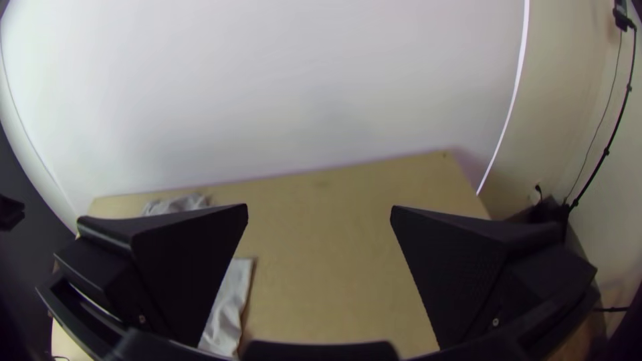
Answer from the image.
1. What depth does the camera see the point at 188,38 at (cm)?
33.4 cm
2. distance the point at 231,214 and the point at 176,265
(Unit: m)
0.037 m
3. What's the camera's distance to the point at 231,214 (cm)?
8.9 cm
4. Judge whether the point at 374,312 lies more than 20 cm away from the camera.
yep
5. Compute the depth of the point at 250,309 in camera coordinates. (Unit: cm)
29.1 cm
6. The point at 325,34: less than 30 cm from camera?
nope
